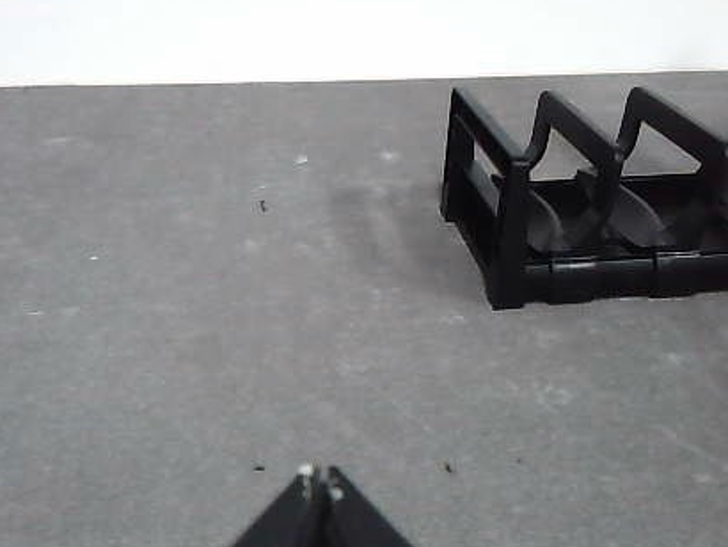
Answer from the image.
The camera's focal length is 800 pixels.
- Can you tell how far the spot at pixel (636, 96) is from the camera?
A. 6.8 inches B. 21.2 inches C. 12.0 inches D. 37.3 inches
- B.
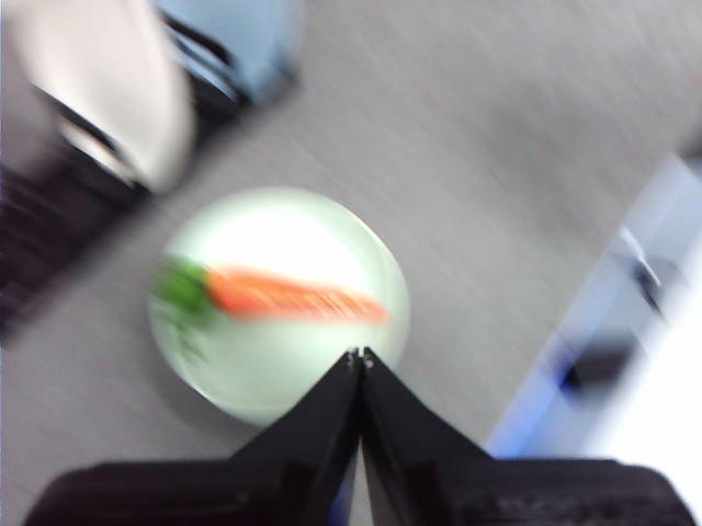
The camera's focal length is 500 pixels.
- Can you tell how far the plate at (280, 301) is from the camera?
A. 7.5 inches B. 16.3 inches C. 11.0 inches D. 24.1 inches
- B.
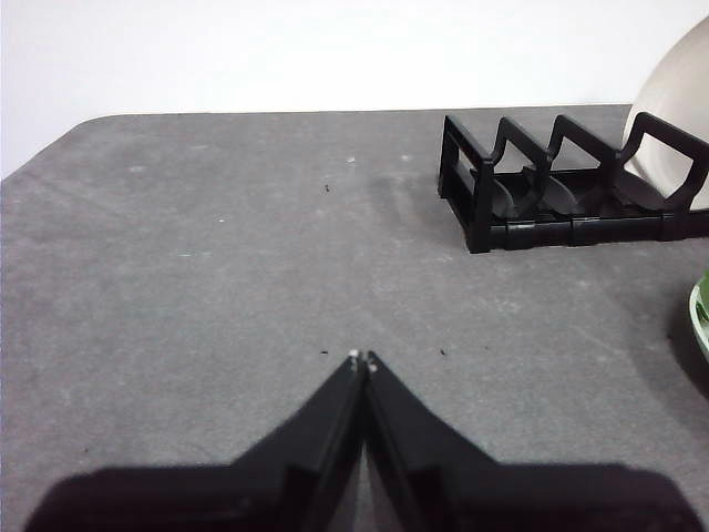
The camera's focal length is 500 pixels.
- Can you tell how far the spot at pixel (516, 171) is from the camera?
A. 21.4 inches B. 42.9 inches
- A.
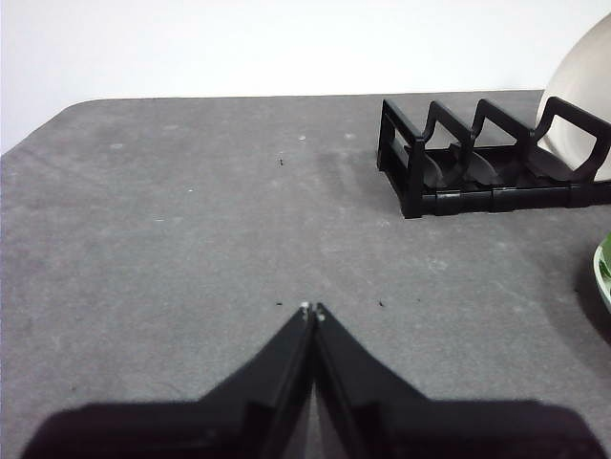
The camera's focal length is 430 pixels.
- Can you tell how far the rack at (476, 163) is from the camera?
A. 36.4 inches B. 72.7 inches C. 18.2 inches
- C.
